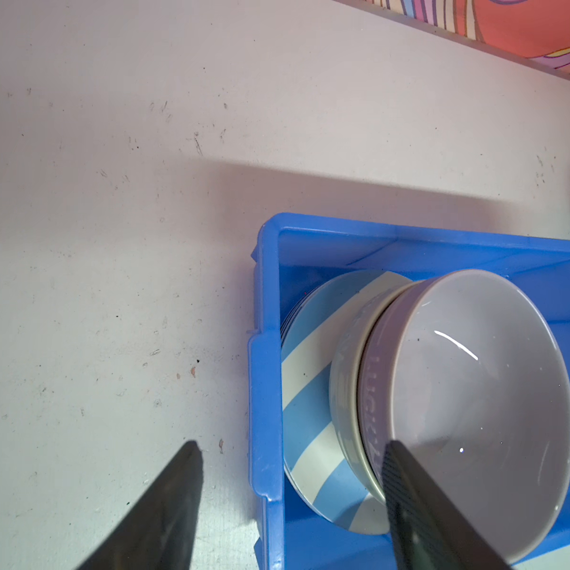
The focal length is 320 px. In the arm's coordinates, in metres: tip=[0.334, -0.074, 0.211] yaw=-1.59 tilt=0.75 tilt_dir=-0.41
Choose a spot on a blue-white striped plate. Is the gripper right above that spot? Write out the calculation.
Blue-white striped plate: pixel (324, 479)
Where the gripper would land: (214, 393)
Gap right in the image ≈ 0.080 m
Gap up in the image ≈ -0.057 m
Image right, in the arm's axes = (cos(yaw), sin(yaw)) = (cos(-1.59), sin(-1.59)) = (-0.019, -1.000)
Image up, in the arm's axes = (-sin(yaw), cos(yaw)) = (1.000, -0.019)
Move = gap right · image right + gap up · image up = 0.080 · (-0.019, -1.000) + (-0.057) · (1.000, -0.019) = (-0.059, -0.079) m
Goal = tip + move = (0.334, -0.074) + (-0.059, -0.079) = (0.275, -0.153) m
Length of the move = √((-0.059)² + (-0.079)²) = 0.099 m
Lined up (within 0.02 m)? 0.099 ≥ 0.02, so no
